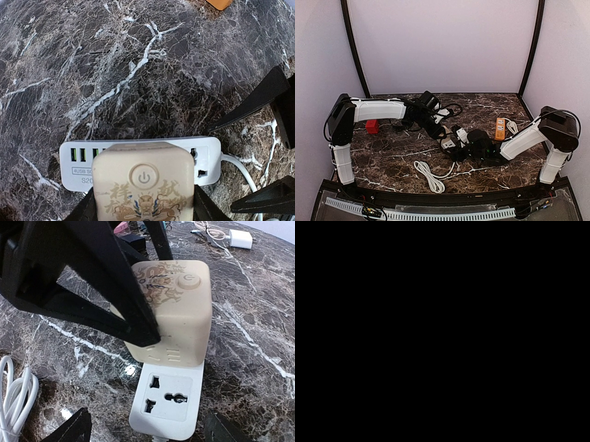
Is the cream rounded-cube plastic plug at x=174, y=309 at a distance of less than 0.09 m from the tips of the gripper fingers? yep
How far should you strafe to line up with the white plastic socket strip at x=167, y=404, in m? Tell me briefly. Around 0.013 m to the right.
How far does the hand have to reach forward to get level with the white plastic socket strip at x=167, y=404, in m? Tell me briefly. Close to 0.017 m.
